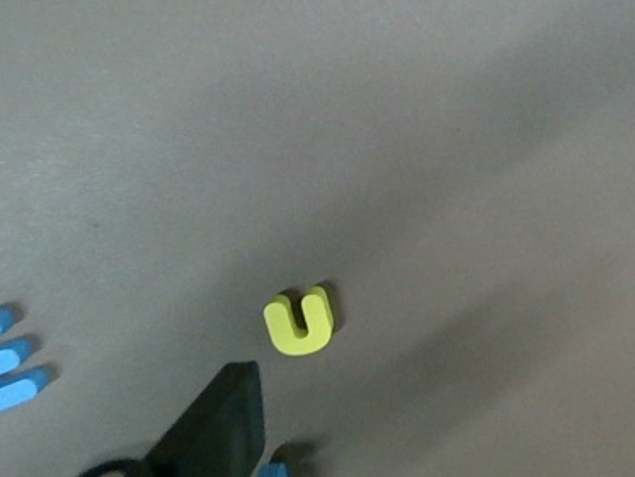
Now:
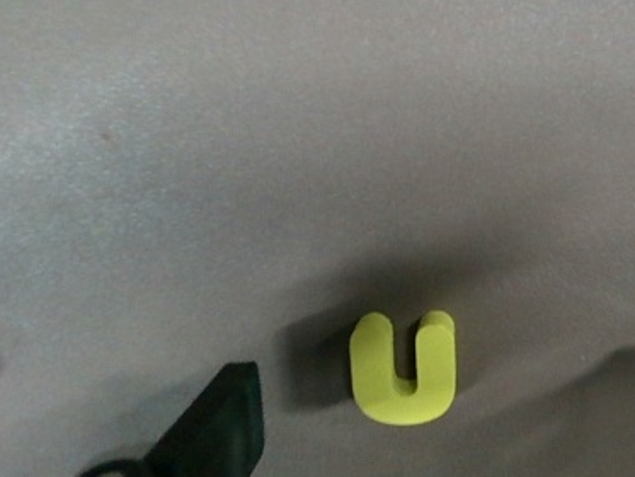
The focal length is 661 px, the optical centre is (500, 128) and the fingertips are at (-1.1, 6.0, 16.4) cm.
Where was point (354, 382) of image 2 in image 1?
[272, 335]
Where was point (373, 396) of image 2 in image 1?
[283, 341]
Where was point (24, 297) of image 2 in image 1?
[68, 324]
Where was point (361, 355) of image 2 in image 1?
[272, 320]
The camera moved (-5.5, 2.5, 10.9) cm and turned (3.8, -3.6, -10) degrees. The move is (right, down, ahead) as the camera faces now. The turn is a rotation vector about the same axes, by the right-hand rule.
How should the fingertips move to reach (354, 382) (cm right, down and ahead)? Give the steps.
Match in image 1: (272, 335)
Lens distortion: small
Corrected for the turn = (272, 335) rotated by (-3.8, 3.6, 10) degrees = (277, 339)
Disparity in x = 277 - 354 = -77 px
Pixels from centre = 277 - 500 = -223 px
Depth = (focal length × move right - pixels from centre × move ahead) / disparity = (661 × (-5.5) - (-223) × 10.9) / (-77) = (-3635.5 - (-2430.7)) / (-77) = -1204.8 / (-77) = 15.6 cm
Right of the camera = (x - centre x) × depth / focal length = (354 - 500) × 15.6 / 661 = -3.4 cm
Down from the camera = (y - centre y) × depth / focal length = (382 - 128) × 15.6 / 661 = 6.0 cm
Offset = (right, down, depth) - fingertips = (-3.4, 6.0, 15.6) - (-1.1, 6.0, 16.4) = (-2.3, 0.0, -0.8) cm
Between the fingers? maybe
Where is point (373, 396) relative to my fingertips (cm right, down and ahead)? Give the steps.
Match in image 1: (283, 341)
Lens distortion: small
Corrected for the turn = (283, 341) rotated by (-3.8, 3.6, 10) degrees = (287, 348)
Disparity in x = 287 - 373 = -86 px
Pixels from centre = 287 - 500 = -213 px
Depth = (focal length × move right - pixels from centre × move ahead) / disparity = (661 × (-5.5) - (-213) × 10.9) / (-86) = (-3635.5 - (-2321.7)) / (-86) = -1313.8 / (-86) = 15.3 cm
Right of the camera = (x - centre x) × depth / focal length = (373 - 500) × 15.3 / 661 = -2.9 cm
Down from the camera = (y - centre y) × depth / focal length = (396 - 128) × 15.3 / 661 = 6.2 cm
Offset = (right, down, depth) - fingertips = (-2.9, 6.2, 15.3) - (-1.1, 6.0, 16.4) = (-1.8, 0.2, -1.1) cm
Between the fingers? yes
